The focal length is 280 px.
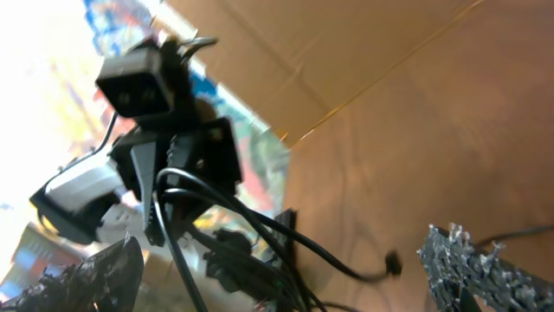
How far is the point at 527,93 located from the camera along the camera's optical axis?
41.6 centimetres

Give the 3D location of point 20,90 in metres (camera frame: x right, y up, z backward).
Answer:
(-1.014, 0.256, -1.110)

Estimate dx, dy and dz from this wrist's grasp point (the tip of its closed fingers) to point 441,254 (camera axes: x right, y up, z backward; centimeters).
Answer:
(4.8, 0.7, 1.5)

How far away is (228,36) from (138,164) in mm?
747

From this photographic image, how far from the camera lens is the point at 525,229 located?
0.31 metres

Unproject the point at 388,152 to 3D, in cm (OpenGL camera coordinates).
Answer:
(23.3, 0.4, -57.5)

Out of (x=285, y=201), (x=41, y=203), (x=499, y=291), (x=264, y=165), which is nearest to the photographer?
(x=499, y=291)

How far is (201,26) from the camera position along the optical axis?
848mm

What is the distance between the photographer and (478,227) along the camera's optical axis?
13.65 inches

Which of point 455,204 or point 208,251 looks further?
point 208,251

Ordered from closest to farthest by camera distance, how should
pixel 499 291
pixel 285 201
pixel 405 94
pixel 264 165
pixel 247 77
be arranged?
pixel 499 291 → pixel 405 94 → pixel 285 201 → pixel 247 77 → pixel 264 165

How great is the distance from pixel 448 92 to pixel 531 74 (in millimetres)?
131

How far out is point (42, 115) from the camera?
1.16 metres

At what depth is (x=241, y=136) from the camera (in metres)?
1.07

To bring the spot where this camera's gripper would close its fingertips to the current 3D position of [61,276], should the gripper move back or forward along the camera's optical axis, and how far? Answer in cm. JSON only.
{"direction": "back", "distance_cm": 2.7}

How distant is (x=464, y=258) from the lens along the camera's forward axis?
0.07m

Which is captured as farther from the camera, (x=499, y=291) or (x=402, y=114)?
(x=402, y=114)

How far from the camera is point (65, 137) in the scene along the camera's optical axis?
1214mm

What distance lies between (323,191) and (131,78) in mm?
547

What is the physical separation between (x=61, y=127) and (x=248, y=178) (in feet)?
2.70

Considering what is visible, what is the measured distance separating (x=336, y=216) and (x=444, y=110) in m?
0.29

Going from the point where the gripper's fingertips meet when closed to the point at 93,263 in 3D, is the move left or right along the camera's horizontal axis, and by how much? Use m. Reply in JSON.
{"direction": "left", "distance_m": 0.048}

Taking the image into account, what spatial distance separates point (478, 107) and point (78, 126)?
1360 millimetres

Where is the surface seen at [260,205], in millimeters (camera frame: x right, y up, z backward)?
(-64, -227, -1254)

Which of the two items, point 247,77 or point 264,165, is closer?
point 247,77

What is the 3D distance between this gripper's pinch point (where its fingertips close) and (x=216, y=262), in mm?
428

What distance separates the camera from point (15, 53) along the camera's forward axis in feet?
3.36
